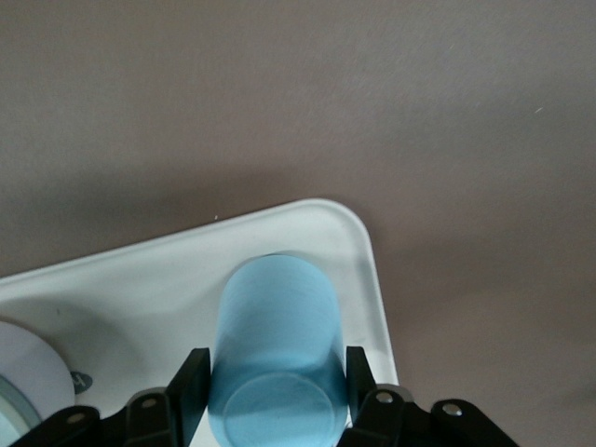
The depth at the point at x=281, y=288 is 18.0 cm.
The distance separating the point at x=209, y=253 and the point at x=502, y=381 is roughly 22.8 cm.
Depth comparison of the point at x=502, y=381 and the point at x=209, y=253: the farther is the point at x=502, y=381.
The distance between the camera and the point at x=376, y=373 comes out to 24.7 cm.
